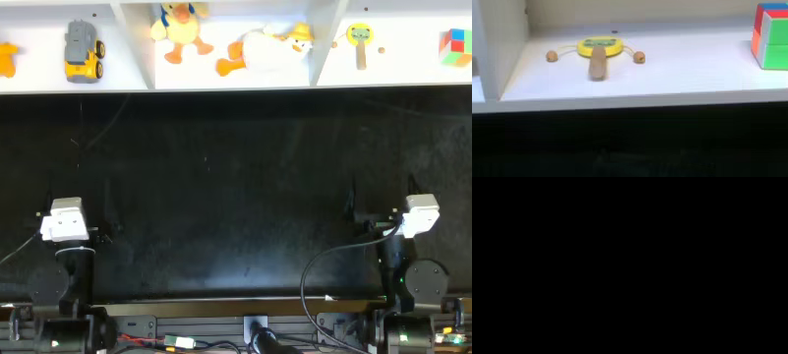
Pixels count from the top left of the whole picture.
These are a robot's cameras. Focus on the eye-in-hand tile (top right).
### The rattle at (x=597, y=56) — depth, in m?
0.365

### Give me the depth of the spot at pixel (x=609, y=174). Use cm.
34.9

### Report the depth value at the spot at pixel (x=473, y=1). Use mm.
266

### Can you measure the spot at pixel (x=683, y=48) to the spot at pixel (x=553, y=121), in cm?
17.3

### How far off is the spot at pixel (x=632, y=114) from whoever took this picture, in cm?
44.3

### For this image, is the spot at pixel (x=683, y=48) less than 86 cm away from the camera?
Yes.

